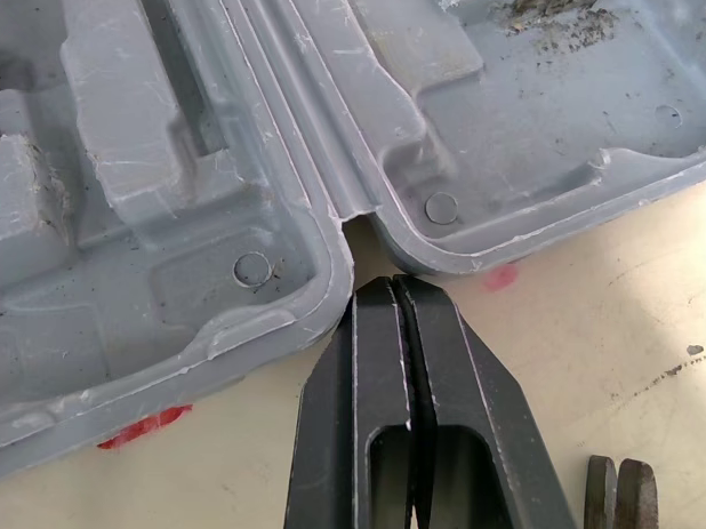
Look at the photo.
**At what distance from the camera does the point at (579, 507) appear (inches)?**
Around 3.7in.

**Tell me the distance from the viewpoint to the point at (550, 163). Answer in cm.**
Close to 10.9cm.

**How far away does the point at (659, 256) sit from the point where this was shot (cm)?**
Around 11.3cm.

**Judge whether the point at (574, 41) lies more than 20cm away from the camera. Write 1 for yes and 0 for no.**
0

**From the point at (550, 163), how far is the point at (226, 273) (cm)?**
~8.1cm

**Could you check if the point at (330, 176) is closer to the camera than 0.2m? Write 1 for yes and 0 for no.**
1

